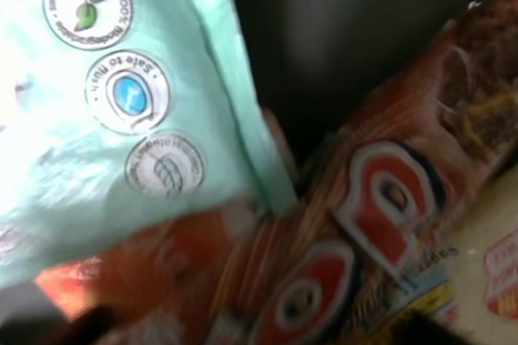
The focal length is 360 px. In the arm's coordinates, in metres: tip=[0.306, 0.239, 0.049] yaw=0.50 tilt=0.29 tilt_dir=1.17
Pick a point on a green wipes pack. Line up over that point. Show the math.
Green wipes pack: at (130, 143)
Where the gripper would land: (246, 327)
Offset right in the image ~ -0.024 m
Offset up in the image ~ 0.050 m
Image right, in the arm's axes = (cos(yaw), sin(yaw)) = (cos(0.50), sin(0.50)) = (0.878, 0.479)
Image up, in the arm's axes = (-sin(yaw), cos(yaw)) = (-0.479, 0.878)
Move = offset right * image right + offset up * image up = -0.024 * (0.878, 0.479) + 0.050 * (-0.479, 0.878) = (-0.045, 0.032) m
New position = tip + move = (0.306, 0.239) + (-0.045, 0.032) = (0.261, 0.271) m
Distance to move = sqrt((-0.045)**2 + 0.032**2) = 0.055 m
Lined up to begin with (within 0.02 m)? 0.055 >= 0.02, so no
